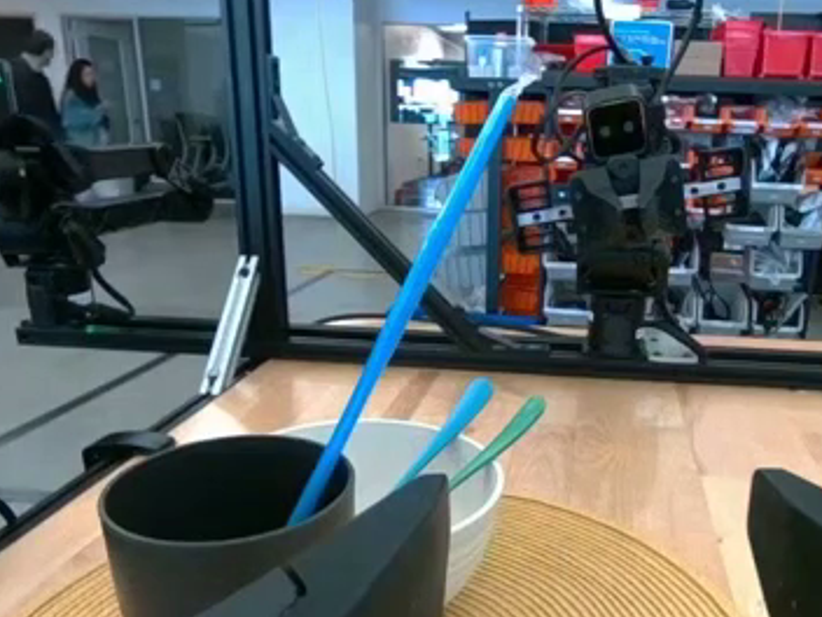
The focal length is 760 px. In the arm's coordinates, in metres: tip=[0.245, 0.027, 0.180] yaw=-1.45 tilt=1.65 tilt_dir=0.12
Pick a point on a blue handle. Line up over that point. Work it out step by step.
Blue handle: pixel (321, 470)
Where the gripper would land: below the image
Gap right in the image ≈ -0.078 m
Gap up in the image ≈ 0.136 m
Image right, in the arm's axes = (cos(yaw), sin(yaw)) = (cos(-1.45), sin(-1.45)) = (0.121, -0.993)
Image up, in the arm's axes = (-sin(yaw), cos(yaw)) = (0.993, 0.121)
Move = gap right * image right + gap up * image up = -0.078 * (0.121, -0.993) + 0.136 * (0.993, 0.121) = (0.126, 0.094) m
Goal = tip + move = (0.245, 0.027) + (0.126, 0.094) = (0.371, 0.121) m
Distance to move = sqrt(0.126^2 + 0.094^2) = 0.157 m
Lined up before moving (within 0.02 m)? 0.157 >= 0.02, so no
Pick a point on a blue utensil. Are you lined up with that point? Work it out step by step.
Blue utensil: pixel (482, 389)
Where the gripper would land: below the image
Gap right in the image ≈ -0.033 m
Gap up in the image ≈ 0.308 m
Image right, in the arm's axes = (cos(yaw), sin(yaw)) = (cos(-1.45), sin(-1.45)) = (0.121, -0.993)
Image up, in the arm's axes = (-sin(yaw), cos(yaw)) = (0.993, 0.121)
Move = gap right * image right + gap up * image up = -0.033 * (0.121, -0.993) + 0.308 * (0.993, 0.121) = (0.302, 0.070) m
Goal = tip + move = (0.245, 0.027) + (0.302, 0.070) = (0.547, 0.097) m
Distance to move = sqrt(0.302^2 + 0.070^2) = 0.310 m
Lined up (within 0.02 m)? 0.310 >= 0.02, so no
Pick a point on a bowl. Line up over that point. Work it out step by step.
Bowl: pixel (388, 440)
Where the gripper would land: below the image
Gap right in the image ≈ -0.087 m
Gap up in the image ≈ 0.311 m
Image right, in the arm's axes = (cos(yaw), sin(yaw)) = (cos(-1.45), sin(-1.45)) = (0.121, -0.993)
Image up, in the arm's axes = (-sin(yaw), cos(yaw)) = (0.993, 0.121)
Move = gap right * image right + gap up * image up = -0.087 * (0.121, -0.993) + 0.311 * (0.993, 0.121) = (0.298, 0.124) m
Goal = tip + move = (0.245, 0.027) + (0.298, 0.124) = (0.543, 0.151) m
Distance to move = sqrt(0.298^2 + 0.124^2) = 0.323 m
Lined up before moving (within 0.02 m)? 0.323 >= 0.02, so no
